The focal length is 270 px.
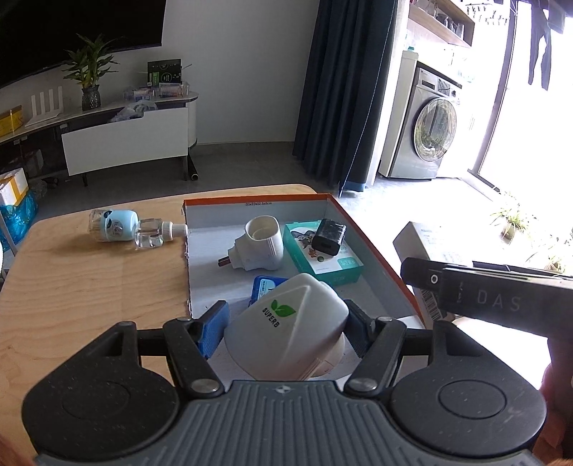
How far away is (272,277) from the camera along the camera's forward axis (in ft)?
0.895

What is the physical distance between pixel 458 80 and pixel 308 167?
4.536 ft

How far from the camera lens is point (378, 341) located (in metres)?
0.081

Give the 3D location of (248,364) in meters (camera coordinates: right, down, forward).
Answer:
(-0.016, 0.053, 0.109)

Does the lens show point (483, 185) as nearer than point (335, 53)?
No

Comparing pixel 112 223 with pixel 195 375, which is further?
pixel 112 223

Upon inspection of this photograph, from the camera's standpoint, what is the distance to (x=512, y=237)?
132.3cm

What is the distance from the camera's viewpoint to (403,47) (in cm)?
98.6

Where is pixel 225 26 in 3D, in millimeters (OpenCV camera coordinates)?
(-328, -1197, 1077)

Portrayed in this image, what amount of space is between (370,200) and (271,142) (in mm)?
758

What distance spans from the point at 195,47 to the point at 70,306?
4.769ft

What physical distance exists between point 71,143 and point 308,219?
1.080m

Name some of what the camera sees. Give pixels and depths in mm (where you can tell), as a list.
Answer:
- blue packet (263, 289)
- teal carton (322, 258): 309 mm
- clear bottle (150, 233)
- shallow cardboard box (353, 246): 351 mm
- wooden table (89, 287): 261 mm
- black charger (328, 237): 309 mm

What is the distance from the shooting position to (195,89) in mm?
1272

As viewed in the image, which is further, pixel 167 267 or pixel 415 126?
pixel 415 126

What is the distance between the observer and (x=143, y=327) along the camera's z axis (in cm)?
23.9

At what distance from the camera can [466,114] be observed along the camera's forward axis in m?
1.597

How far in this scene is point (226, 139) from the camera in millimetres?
1557
